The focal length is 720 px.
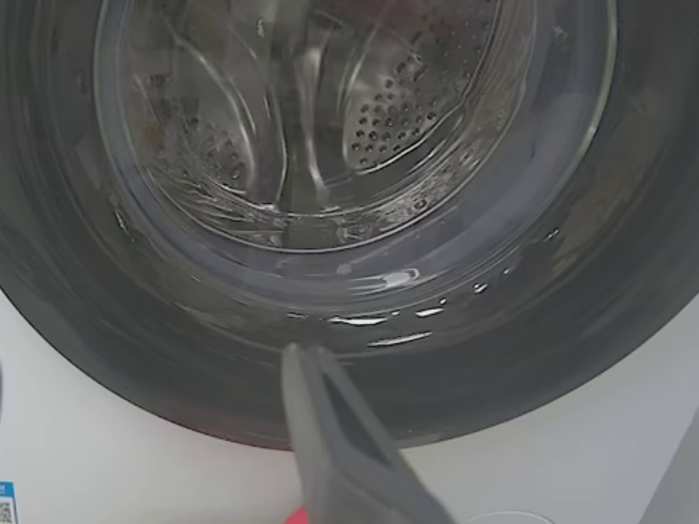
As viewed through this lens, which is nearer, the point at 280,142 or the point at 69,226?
the point at 69,226

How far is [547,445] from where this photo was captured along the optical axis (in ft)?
1.98

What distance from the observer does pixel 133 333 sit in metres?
0.47

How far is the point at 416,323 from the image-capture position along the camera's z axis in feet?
1.66

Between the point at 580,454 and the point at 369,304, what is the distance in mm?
225

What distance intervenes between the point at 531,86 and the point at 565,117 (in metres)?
0.03

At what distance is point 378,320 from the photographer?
506 millimetres

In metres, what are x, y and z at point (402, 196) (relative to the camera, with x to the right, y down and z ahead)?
(0.033, -0.046, 0.535)

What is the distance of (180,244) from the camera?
498 millimetres

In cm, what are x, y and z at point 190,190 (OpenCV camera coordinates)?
(-11.2, -5.1, 49.8)

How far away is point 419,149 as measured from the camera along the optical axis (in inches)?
20.64

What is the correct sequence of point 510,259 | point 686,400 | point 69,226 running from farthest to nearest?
point 686,400 > point 510,259 > point 69,226

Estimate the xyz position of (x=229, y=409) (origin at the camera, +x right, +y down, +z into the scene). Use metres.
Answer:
(-0.084, 0.105, 0.497)

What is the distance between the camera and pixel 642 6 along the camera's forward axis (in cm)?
44.0

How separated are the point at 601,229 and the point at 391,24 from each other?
0.598 ft

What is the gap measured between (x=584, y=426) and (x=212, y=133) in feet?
1.20

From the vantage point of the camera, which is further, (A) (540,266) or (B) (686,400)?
(B) (686,400)

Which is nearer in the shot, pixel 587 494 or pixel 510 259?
pixel 510 259

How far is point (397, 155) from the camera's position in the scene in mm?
524

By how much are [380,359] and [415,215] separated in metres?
0.11

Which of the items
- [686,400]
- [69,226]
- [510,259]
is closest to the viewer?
[69,226]

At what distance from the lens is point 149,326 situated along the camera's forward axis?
1.541 feet

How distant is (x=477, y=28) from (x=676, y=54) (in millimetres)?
110
